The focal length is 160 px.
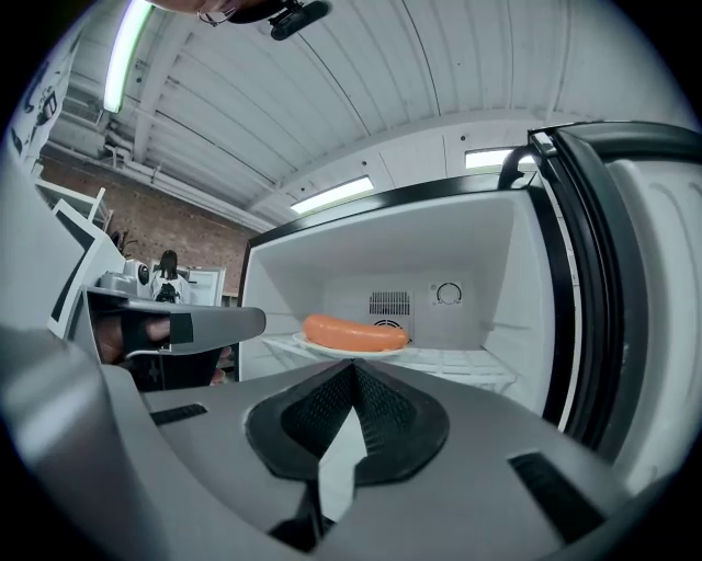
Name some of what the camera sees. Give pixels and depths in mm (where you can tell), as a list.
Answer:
- wire shelf (465,369)
- plate (348,353)
- round dial (446,294): 289 mm
- slotted vent (388,304): 341 mm

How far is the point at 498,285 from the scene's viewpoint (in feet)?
0.520

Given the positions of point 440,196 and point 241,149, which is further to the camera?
point 241,149

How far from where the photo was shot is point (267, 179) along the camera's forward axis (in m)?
2.026

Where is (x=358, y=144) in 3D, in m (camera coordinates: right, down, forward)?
(0.046, -1.436, 1.471)

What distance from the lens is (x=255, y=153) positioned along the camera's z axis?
1.570m

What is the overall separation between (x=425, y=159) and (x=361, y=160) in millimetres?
776

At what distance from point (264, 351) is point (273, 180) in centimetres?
259.9

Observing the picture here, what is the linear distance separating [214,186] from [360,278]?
124.74 inches

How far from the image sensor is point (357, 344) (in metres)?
0.197

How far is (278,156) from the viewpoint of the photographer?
1.662 metres

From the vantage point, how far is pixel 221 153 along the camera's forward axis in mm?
1435

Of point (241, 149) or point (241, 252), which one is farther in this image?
point (241, 252)

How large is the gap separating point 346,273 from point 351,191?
1801mm

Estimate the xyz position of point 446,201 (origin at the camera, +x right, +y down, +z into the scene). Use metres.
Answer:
(0.082, -0.068, 0.126)

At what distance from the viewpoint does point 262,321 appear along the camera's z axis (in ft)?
0.419

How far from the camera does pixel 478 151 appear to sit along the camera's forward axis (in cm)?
108.2

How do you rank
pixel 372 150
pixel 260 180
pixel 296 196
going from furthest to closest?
pixel 296 196, pixel 260 180, pixel 372 150
